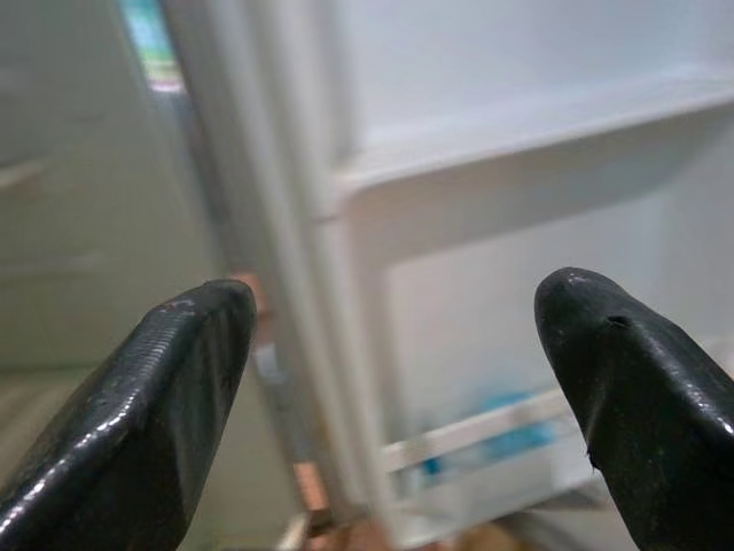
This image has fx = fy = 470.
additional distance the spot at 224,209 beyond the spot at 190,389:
23.5 centimeters
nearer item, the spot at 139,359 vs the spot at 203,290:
The spot at 139,359
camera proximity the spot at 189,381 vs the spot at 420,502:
The spot at 189,381
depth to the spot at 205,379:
7.5 centimeters
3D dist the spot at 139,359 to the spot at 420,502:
37.0 centimeters
